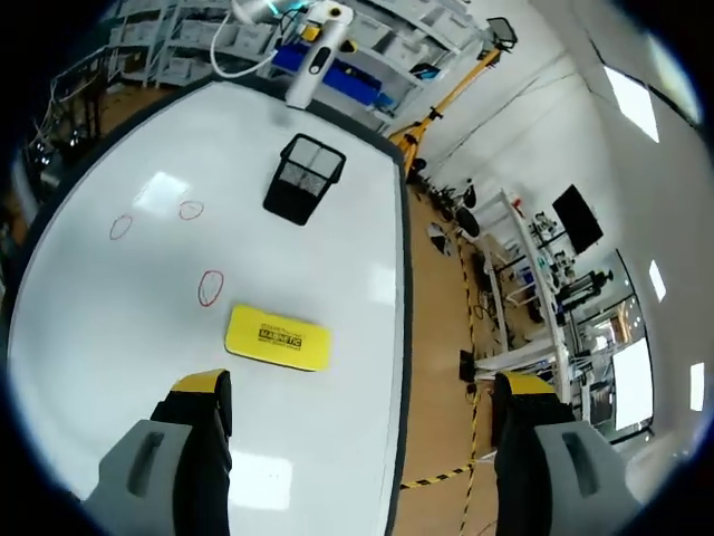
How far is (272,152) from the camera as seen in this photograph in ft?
1.21

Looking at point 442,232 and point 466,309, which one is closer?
point 466,309

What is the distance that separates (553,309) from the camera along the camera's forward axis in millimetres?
1277

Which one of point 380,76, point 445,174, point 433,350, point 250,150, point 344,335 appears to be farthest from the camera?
point 445,174

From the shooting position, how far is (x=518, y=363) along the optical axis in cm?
139.5

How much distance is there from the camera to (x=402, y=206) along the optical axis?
511 mm

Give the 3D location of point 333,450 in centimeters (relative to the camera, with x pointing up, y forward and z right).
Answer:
(-20.1, 21.1, -3.4)

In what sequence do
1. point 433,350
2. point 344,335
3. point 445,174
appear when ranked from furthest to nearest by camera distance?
point 445,174, point 433,350, point 344,335

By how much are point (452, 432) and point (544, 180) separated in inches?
123.17

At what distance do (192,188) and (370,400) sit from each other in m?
0.38

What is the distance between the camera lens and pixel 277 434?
191 millimetres

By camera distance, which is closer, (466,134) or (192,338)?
(192,338)

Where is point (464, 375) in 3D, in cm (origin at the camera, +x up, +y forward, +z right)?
(-77.5, 154.8, 77.3)

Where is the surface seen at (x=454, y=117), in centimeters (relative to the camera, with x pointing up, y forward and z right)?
(159.0, 189.0, 93.8)

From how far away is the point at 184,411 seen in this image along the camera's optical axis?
50 mm

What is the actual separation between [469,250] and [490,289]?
51.1 centimetres

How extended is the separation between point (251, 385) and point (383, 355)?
17.7 centimetres

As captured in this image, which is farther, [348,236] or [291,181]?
[348,236]

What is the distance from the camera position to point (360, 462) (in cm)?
21.8

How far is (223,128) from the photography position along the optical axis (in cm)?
32.7

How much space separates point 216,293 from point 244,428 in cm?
14.8

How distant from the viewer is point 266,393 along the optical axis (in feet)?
0.68

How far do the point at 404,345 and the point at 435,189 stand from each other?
260.5 cm
